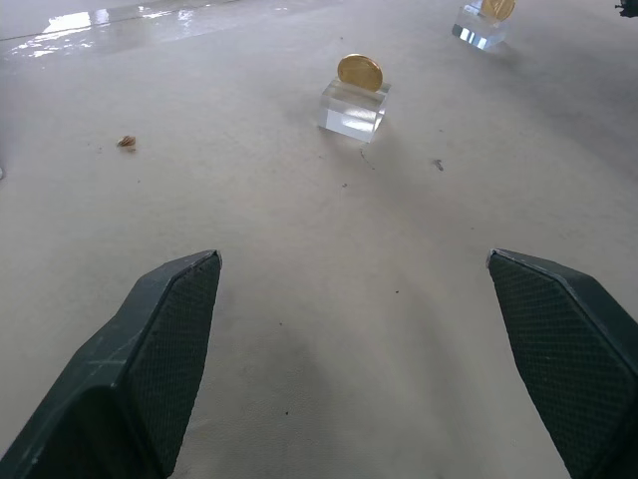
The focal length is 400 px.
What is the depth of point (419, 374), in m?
0.12
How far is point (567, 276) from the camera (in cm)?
7.5
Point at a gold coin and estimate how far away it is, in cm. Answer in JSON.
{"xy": [357, 70], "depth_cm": 20.6}
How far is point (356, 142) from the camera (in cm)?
20.0
